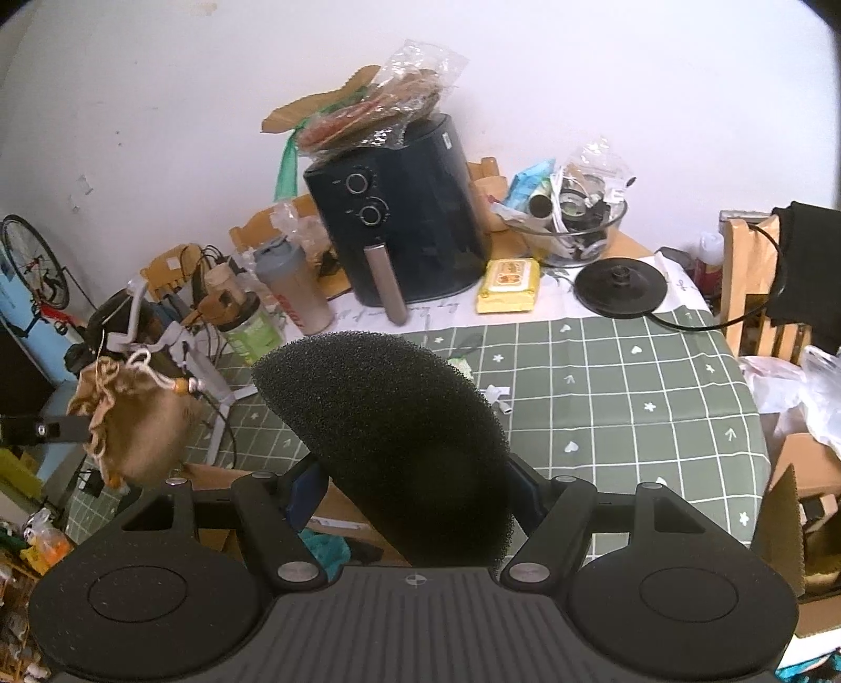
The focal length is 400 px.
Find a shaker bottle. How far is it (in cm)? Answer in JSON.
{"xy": [281, 266], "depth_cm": 60.2}
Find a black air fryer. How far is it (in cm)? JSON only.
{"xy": [398, 207], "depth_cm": 55.4}
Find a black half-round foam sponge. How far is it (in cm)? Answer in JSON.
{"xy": [401, 430], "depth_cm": 11.8}
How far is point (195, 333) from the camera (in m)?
0.941
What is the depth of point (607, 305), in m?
0.520
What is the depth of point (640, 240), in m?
0.808
